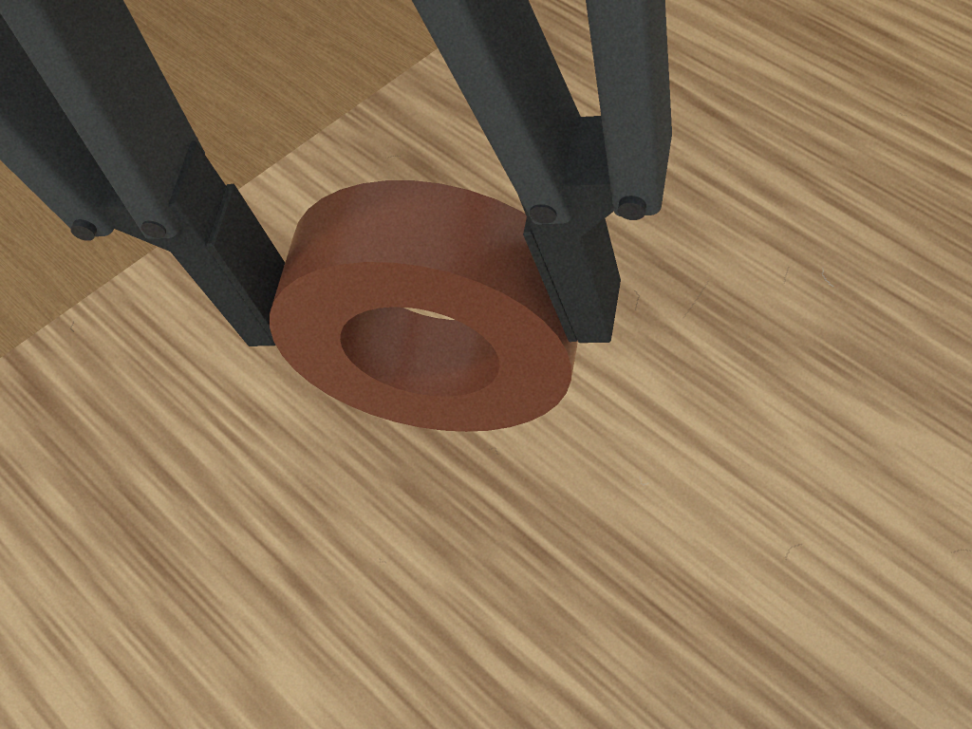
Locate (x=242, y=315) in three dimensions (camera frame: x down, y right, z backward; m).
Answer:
(-0.010, -0.048, -0.300)

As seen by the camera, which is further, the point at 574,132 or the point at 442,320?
the point at 442,320

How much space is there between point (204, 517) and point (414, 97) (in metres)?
0.236

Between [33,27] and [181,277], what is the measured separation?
1.373 feet

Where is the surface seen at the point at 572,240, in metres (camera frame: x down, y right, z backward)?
(-0.021, 0.015, -0.259)

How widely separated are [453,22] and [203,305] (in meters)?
0.435

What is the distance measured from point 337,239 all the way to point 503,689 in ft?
0.879

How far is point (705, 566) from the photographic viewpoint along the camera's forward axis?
20.83 inches

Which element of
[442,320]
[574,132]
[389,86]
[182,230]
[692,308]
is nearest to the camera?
[574,132]

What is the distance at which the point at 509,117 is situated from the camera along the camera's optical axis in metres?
0.230

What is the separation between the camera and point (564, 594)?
0.529 meters

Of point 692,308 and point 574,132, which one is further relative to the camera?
point 692,308

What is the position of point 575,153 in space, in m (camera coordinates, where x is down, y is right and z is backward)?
(-0.035, 0.015, -0.250)

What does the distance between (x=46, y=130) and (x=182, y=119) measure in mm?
24

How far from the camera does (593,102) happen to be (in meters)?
0.682

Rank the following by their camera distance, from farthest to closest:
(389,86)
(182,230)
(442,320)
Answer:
(389,86) > (442,320) > (182,230)

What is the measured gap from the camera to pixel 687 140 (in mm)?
660

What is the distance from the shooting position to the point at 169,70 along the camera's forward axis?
219.8 centimetres

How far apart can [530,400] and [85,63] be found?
0.111 meters

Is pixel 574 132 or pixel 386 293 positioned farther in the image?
pixel 386 293

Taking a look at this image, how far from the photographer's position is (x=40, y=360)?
0.627m

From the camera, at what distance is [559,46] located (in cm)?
70.9

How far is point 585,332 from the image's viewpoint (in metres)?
0.283
